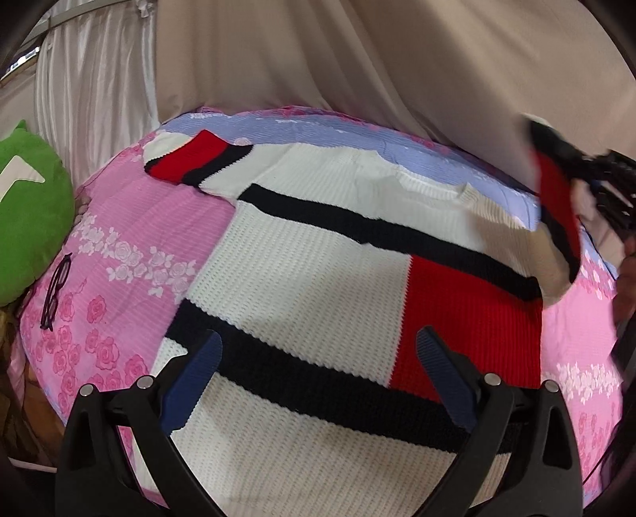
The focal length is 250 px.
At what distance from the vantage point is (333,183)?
0.364 m

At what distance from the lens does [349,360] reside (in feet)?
0.677

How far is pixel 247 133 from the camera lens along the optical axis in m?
0.464

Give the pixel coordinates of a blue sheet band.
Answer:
(318, 127)

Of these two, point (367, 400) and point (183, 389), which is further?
point (367, 400)

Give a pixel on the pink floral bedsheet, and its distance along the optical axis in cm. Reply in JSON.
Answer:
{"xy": [119, 255], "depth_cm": 25.1}

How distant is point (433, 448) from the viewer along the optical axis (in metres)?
0.152

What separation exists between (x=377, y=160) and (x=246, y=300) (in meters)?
0.337

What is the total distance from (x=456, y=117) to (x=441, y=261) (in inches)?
15.07

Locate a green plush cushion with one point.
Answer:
(32, 211)

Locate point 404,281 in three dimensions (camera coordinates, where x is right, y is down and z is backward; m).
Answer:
(0.098, 0.025, -0.263)

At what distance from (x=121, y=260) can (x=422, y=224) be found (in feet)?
1.378

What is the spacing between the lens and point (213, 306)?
224 millimetres

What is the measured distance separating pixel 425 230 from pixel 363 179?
131 mm

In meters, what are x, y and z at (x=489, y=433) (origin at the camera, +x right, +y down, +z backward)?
(0.047, 0.047, -0.041)

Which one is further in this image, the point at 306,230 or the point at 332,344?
the point at 306,230

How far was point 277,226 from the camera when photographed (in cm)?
29.7

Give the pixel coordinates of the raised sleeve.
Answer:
[557, 223]

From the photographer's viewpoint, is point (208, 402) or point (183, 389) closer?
point (183, 389)

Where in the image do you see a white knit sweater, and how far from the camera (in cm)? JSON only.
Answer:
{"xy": [302, 278], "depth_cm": 25.5}

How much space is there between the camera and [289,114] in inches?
22.81

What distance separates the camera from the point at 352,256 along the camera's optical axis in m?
0.279
